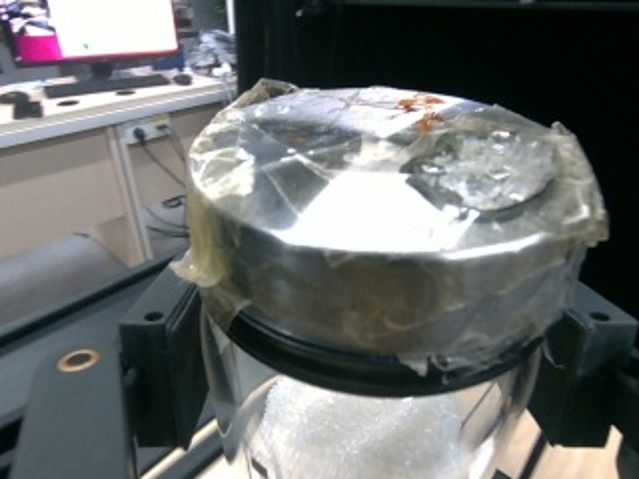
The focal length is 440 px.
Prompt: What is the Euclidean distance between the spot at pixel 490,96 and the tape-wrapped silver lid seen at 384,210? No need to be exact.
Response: 120 centimetres

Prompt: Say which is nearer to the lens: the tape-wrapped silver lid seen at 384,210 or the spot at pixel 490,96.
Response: The tape-wrapped silver lid seen at 384,210

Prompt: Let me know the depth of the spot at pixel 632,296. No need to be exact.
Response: 101 centimetres

